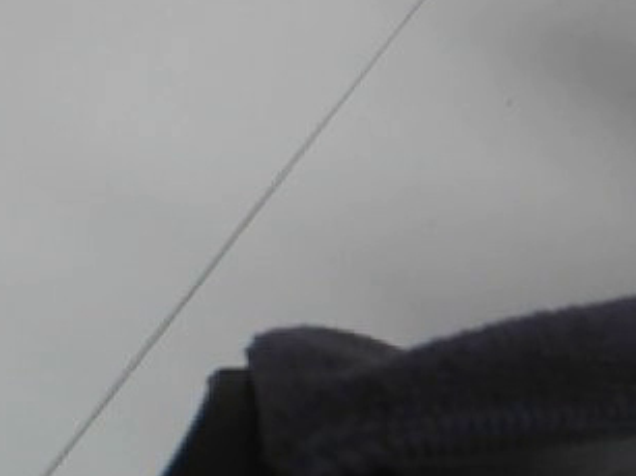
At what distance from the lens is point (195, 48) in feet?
2.081

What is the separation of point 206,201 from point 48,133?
0.410 ft

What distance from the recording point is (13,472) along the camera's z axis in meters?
0.529

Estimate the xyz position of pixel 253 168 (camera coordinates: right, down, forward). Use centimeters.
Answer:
(-3.7, -4.0, 58.1)

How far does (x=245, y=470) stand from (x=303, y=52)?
535mm

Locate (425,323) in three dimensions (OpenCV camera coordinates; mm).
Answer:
(53, 42, 515)

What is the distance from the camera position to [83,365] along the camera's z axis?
0.548m

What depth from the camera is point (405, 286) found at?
527 millimetres

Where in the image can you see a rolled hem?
[603, 367]

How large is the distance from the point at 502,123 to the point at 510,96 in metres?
0.018

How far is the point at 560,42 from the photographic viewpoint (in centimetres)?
57.2

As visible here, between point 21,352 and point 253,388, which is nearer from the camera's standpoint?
point 253,388

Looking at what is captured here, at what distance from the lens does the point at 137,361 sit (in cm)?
54.4

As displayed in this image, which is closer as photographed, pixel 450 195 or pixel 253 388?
pixel 253 388

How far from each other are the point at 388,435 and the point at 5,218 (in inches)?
21.44

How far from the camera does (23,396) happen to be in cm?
54.8

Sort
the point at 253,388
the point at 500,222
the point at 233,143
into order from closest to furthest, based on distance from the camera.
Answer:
the point at 253,388, the point at 500,222, the point at 233,143

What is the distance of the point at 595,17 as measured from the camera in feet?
1.887
